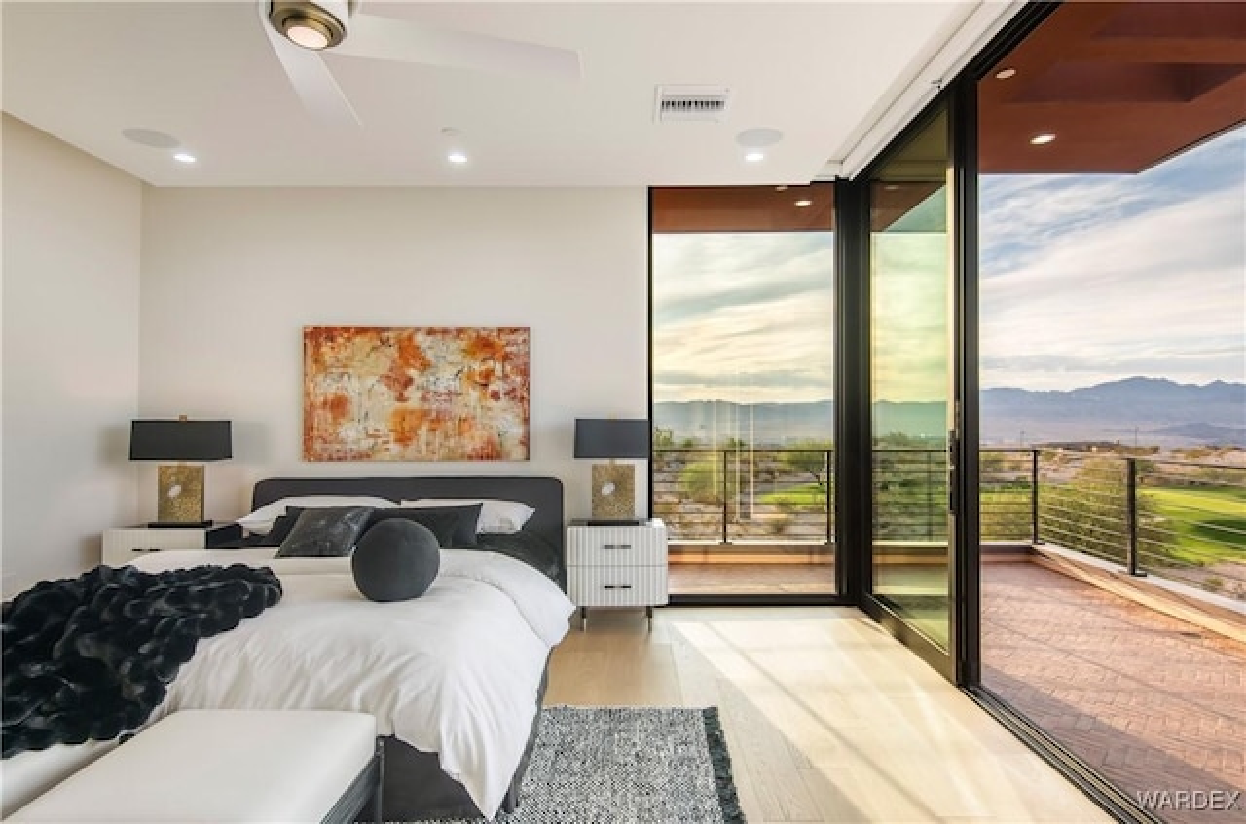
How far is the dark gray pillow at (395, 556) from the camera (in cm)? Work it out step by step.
Opposite edges: (350, 560), (440, 560)
Physical span ~ 31.9 cm
Span in the image = 440 - 350 = 90 px
Focal length ~ 640 px
Depth = focal length * physical span / span in the image = 640 * 31.9 / 90 = 226.8 cm
